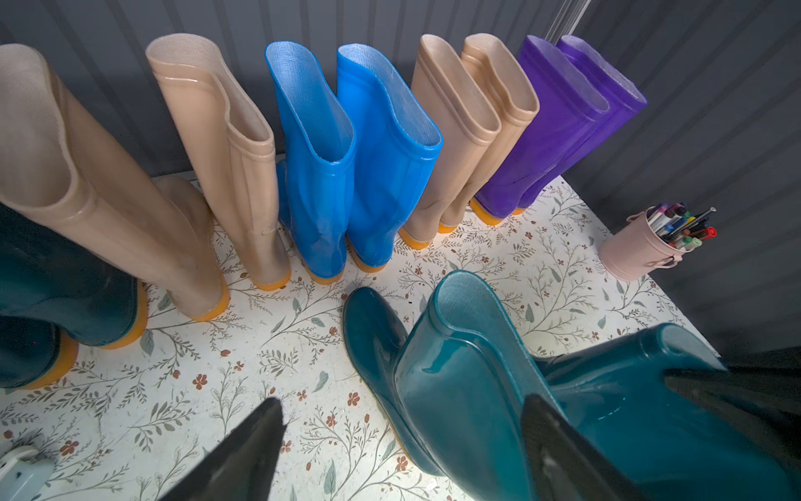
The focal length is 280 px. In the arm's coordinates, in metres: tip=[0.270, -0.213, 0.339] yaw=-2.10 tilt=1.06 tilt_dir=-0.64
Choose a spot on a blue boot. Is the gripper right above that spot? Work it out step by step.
Blue boot: pixel (315, 173)
Where the gripper would land: (352, 438)
Gap right in the image ≈ -0.059 m
Gap up in the image ≈ 0.170 m
Image right, in the arm's axes = (cos(yaw), sin(yaw)) = (cos(-2.10), sin(-2.10)) = (-0.505, -0.863)
Image up, in the arm's axes = (-sin(yaw), cos(yaw)) = (0.863, -0.505)
Move = gap right × image right + gap up × image up = -0.059 × (-0.505, -0.863) + 0.170 × (0.863, -0.505) = (0.177, -0.035) m
New position = tip + move = (0.270, -0.213) + (0.177, -0.035) = (0.447, -0.248) m
Distance to move = √(0.177² + (-0.035)²) = 0.180 m
Lined up (within 0.02 m)? 0.180 ≥ 0.02, so no
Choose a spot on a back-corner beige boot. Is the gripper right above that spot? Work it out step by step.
Back-corner beige boot: pixel (198, 89)
Where the gripper would land: (352, 438)
Gap right in the image ≈ -0.176 m
Gap up in the image ≈ 0.247 m
Image right, in the arm's axes = (cos(yaw), sin(yaw)) = (cos(-2.10), sin(-2.10)) = (-0.505, -0.863)
Image up, in the arm's axes = (-sin(yaw), cos(yaw)) = (0.863, -0.505)
Move = gap right × image right + gap up × image up = -0.176 × (-0.505, -0.863) + 0.247 × (0.863, -0.505) = (0.302, 0.027) m
New position = tip + move = (0.270, -0.213) + (0.302, 0.027) = (0.572, -0.186) m
Distance to move = √(0.302² + 0.027²) = 0.303 m
Lined up (within 0.02 m)? 0.303 ≥ 0.02, so no
